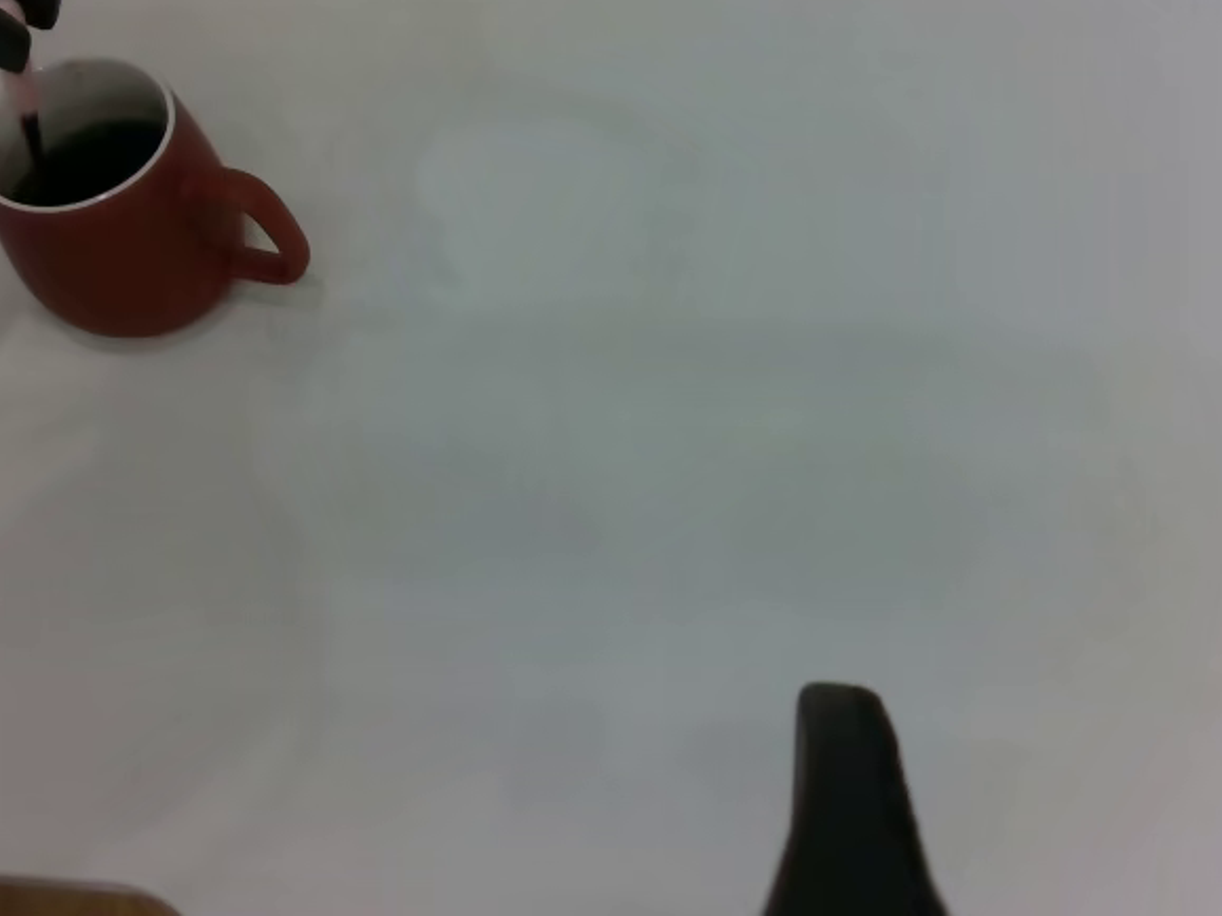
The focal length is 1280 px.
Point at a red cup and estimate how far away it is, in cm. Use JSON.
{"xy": [134, 260], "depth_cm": 53.0}
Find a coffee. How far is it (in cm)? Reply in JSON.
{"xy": [87, 165], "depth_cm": 57.2}
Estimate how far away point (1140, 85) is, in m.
0.648
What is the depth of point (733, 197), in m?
0.612
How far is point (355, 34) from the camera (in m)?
0.662
